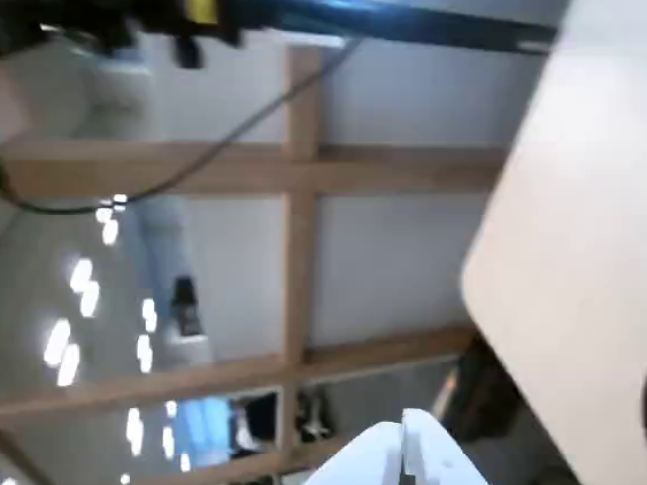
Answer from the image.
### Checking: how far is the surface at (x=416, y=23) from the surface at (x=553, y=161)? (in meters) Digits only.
0.162

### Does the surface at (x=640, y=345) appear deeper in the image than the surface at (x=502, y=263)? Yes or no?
No

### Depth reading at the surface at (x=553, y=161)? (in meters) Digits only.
0.358

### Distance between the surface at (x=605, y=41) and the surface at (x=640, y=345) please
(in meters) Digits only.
0.225

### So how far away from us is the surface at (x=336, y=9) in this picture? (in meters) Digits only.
0.312

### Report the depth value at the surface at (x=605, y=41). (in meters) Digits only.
0.315

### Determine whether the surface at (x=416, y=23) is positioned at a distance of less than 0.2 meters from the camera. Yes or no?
No

